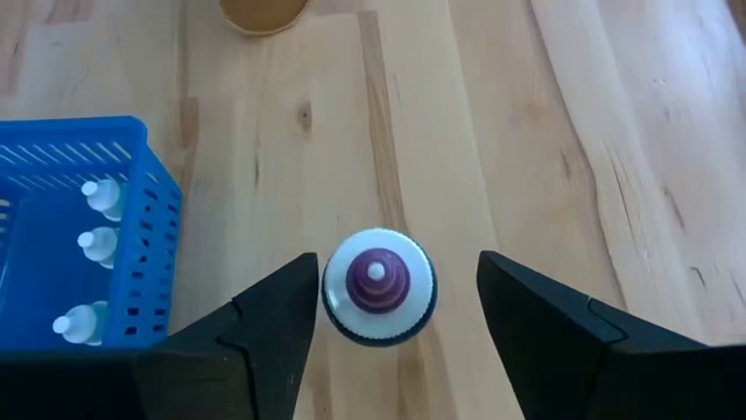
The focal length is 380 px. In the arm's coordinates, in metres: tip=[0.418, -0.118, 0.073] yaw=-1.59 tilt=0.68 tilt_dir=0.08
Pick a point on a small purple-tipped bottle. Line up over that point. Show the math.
Small purple-tipped bottle: pixel (379, 285)
Going straight down, the gripper lands at: (407, 274)
Gap right in the picture ≈ -0.007 m
Gap up in the picture ≈ -0.005 m
Picture right, in the arm's axes = (cos(yaw), sin(yaw)) = (cos(-1.59), sin(-1.59)) = (-0.019, -1.000)
Picture up, in the arm's axes = (-sin(yaw), cos(yaw)) = (1.000, -0.019)
Move = gap right · picture right + gap up · picture up = -0.007 · (-0.019, -1.000) + (-0.005) · (1.000, -0.019) = (-0.005, 0.007) m
Goal = tip + move = (0.418, -0.118) + (-0.005, 0.007) = (0.413, -0.111) m
Length of the move = √((-0.005)² + 0.007²) = 0.009 m
Already lined up (within 0.02 m)? 0.009 < 0.02, so yes
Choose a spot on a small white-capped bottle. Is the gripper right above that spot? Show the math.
Small white-capped bottle: pixel (105, 191)
Going straight down, the gripper lands at: (407, 274)
Gap right in the picture ≈ -0.124 m
Gap up in the picture ≈ 0.038 m
Picture right, in the arm's axes = (cos(yaw), sin(yaw)) = (cos(-1.59), sin(-1.59)) = (-0.019, -1.000)
Picture up, in the arm's axes = (-sin(yaw), cos(yaw)) = (1.000, -0.019)
Move = gap right · picture right + gap up · picture up = -0.124 · (-0.019, -1.000) + 0.038 · (1.000, -0.019) = (0.040, 0.123) m
Goal = tip + move = (0.418, -0.118) + (0.040, 0.123) = (0.458, 0.005) m
Length of the move = √(0.040² + 0.123²) = 0.129 m
Lined up (within 0.02 m)? 0.129 ≥ 0.02, so no
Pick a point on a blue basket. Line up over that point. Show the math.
Blue basket: pixel (61, 153)
Going straight down, the gripper lands at: (407, 274)
Gap right in the picture ≈ -0.151 m
Gap up in the picture ≈ 0.058 m
Picture right, in the arm's axes = (cos(yaw), sin(yaw)) = (cos(-1.59), sin(-1.59)) = (-0.019, -1.000)
Picture up, in the arm's axes = (-sin(yaw), cos(yaw)) = (1.000, -0.019)
Move = gap right · picture right + gap up · picture up = -0.151 · (-0.019, -1.000) + 0.058 · (1.000, -0.019) = (0.061, 0.150) m
Goal = tip + move = (0.418, -0.118) + (0.061, 0.150) = (0.479, 0.032) m
Length of the move = √(0.061² + 0.150²) = 0.162 m
Already lined up (within 0.02 m)? 0.162 ≥ 0.02, so no
